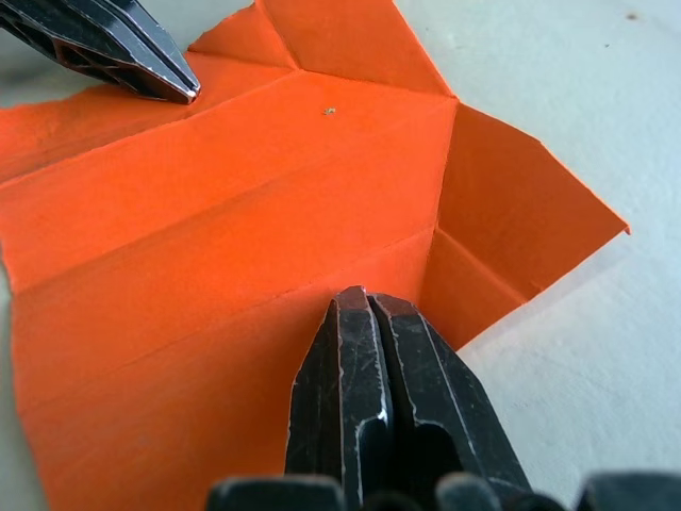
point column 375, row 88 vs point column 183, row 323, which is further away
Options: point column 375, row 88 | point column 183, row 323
point column 375, row 88
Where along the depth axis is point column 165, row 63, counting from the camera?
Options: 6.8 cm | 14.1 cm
14.1 cm
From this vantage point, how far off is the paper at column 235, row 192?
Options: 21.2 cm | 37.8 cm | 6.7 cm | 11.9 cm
11.9 cm
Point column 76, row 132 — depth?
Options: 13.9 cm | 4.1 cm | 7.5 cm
13.9 cm
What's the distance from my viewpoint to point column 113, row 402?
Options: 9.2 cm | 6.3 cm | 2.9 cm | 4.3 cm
9.2 cm
